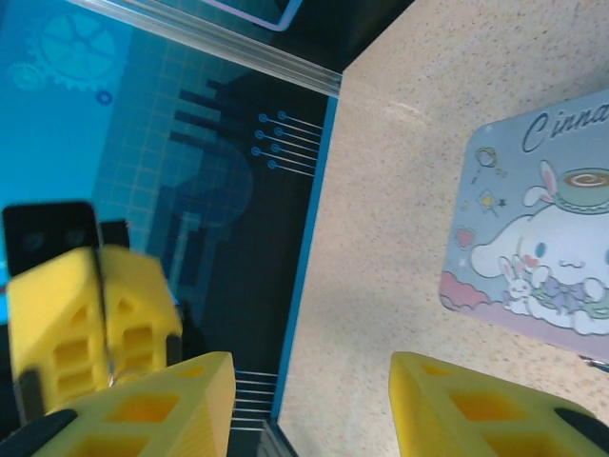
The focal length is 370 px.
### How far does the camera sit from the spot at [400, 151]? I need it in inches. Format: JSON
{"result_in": 19.4}

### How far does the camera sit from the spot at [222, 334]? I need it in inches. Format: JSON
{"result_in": 29.0}

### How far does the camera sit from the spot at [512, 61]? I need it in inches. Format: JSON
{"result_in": 13.5}

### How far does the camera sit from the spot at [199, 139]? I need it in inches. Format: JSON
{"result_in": 29.0}

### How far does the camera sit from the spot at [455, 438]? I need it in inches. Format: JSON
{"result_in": 2.2}

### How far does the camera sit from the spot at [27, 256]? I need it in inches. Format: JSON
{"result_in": 7.2}

